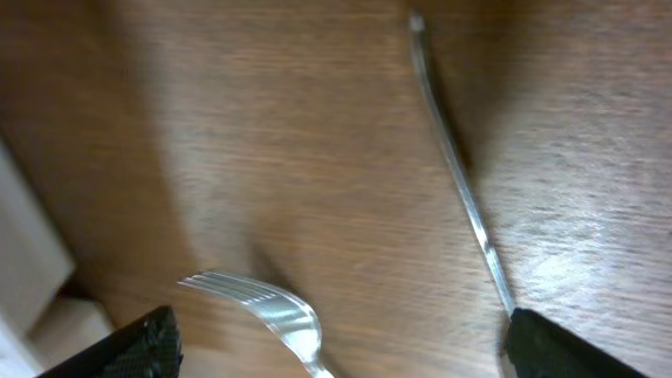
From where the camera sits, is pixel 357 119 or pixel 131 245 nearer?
pixel 357 119

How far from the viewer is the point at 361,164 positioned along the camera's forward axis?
0.393 feet

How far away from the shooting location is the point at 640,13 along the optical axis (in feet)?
0.267

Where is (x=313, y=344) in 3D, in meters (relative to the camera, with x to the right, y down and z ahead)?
(-0.010, 0.071, 0.173)

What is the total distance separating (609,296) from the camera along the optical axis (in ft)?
0.400

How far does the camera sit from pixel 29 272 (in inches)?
6.54

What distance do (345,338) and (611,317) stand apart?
0.333 ft

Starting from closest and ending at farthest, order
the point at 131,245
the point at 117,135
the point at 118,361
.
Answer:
the point at 118,361, the point at 117,135, the point at 131,245

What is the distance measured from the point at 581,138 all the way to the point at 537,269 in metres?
0.047

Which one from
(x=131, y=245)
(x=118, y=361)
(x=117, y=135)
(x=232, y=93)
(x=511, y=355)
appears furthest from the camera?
(x=131, y=245)

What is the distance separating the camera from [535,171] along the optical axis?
0.106 m

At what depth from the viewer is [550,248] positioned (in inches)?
4.65

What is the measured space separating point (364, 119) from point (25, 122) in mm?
135

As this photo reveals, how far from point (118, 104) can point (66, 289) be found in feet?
0.446

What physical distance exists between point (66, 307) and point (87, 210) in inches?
2.65

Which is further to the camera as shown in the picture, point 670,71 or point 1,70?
point 1,70

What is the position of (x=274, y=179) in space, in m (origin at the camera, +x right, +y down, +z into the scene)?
(-0.021, -0.003, 0.132)

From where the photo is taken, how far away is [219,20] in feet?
0.351

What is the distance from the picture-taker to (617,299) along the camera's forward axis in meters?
0.122

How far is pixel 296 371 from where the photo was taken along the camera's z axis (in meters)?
0.194

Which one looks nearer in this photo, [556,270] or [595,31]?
[595,31]

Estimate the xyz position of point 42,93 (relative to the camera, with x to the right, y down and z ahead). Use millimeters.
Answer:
(-107, -35, 139)
